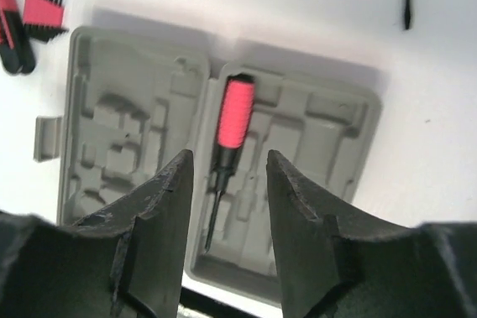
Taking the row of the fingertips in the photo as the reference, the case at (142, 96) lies above it.
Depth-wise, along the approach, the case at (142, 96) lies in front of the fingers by 11.5 centimeters.
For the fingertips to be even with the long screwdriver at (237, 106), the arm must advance 8.6 centimeters.
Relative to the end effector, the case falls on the left.
